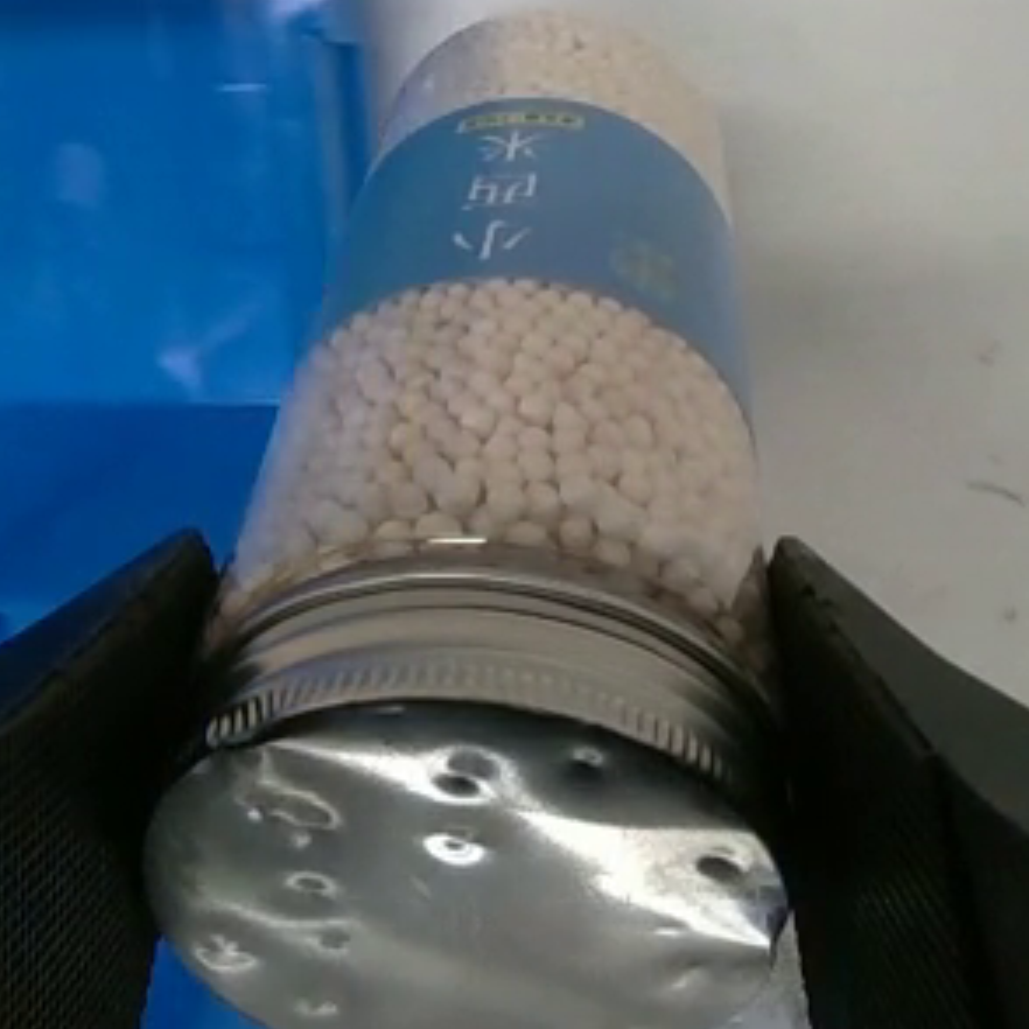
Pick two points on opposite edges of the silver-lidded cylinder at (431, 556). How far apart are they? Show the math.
True span ≈ 5.2 cm
Opposite edges: (232, 568), (757, 538)
Apparent span = √((757 - 232)² + (568 - 538)²) = 526 px
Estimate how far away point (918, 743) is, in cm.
8.9
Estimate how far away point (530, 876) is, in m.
0.116
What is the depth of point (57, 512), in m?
0.308
